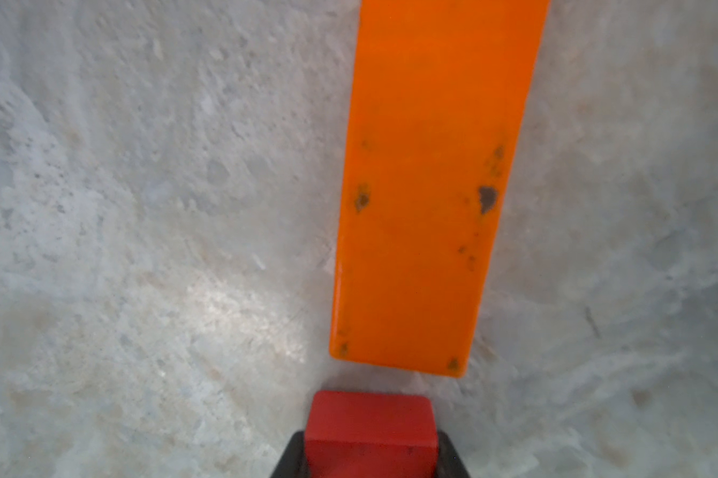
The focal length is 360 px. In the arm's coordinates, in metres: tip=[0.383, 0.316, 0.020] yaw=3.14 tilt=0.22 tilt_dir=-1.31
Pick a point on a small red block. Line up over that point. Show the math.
Small red block: at (368, 460)
Where the gripper would land: (376, 452)
Gap right in the picture ≈ -0.001 m
Gap up in the picture ≈ 0.010 m, ignoring height (the point only appears below the landing spot because of the viewpoint)
Picture right, in the arm's axes = (cos(yaw), sin(yaw)) = (cos(3.14), sin(3.14)) = (-1.000, 0.002)
Picture up, in the arm's axes = (-sin(yaw), cos(yaw)) = (-0.002, -1.000)
Move = gap right · picture right + gap up · picture up = -0.001 · (-1.000, 0.002) + 0.010 · (-0.002, -1.000) = (0.001, -0.010) m
New position = tip + move = (0.383, 0.316) + (0.001, -0.010) = (0.384, 0.306) m
Length of the move = √(0.001² + (-0.010)²) = 0.010 m
Lined up before the move (within 0.02 m)? 0.010 < 0.02, so yes
